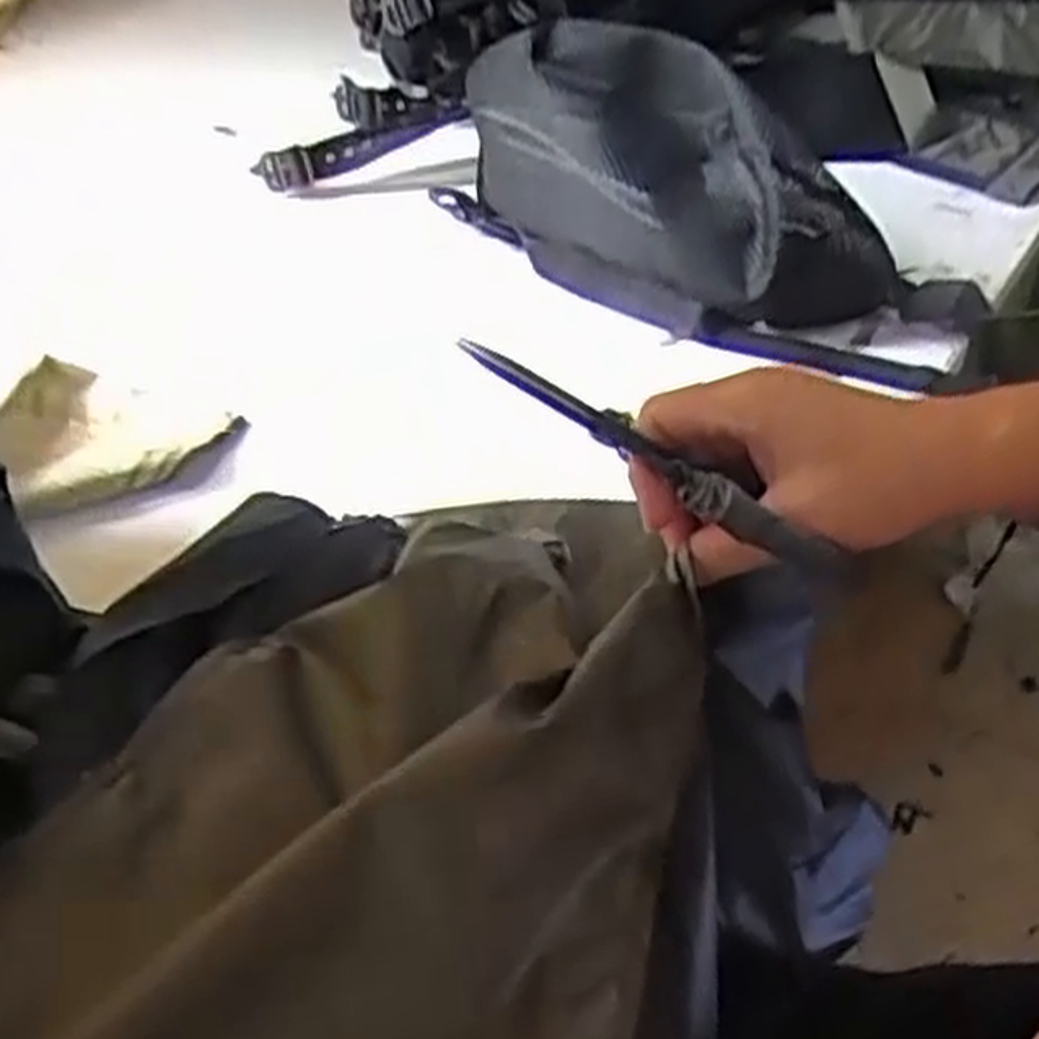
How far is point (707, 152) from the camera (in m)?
0.67
